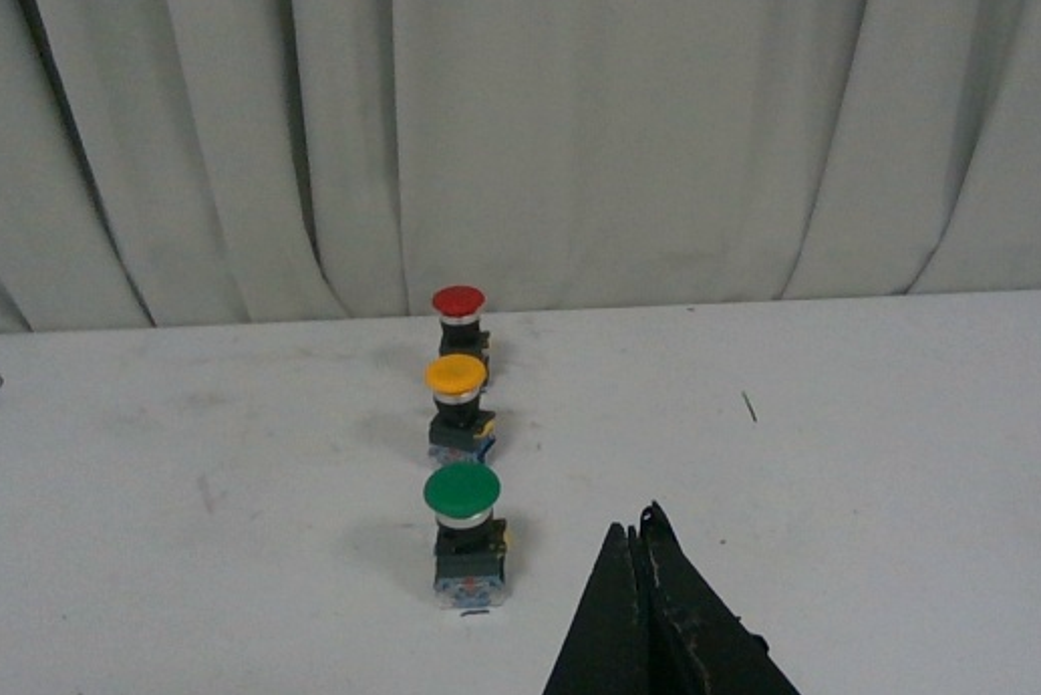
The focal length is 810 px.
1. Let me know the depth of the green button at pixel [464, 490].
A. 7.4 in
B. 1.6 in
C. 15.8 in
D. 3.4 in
C
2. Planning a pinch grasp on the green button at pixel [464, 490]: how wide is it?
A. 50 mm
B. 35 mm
B
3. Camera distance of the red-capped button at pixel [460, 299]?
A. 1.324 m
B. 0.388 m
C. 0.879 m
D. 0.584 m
D
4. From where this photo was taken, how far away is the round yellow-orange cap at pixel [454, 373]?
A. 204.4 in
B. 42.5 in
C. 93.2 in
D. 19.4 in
D
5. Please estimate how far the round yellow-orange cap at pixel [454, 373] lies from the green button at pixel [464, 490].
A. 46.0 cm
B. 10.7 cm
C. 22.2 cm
B
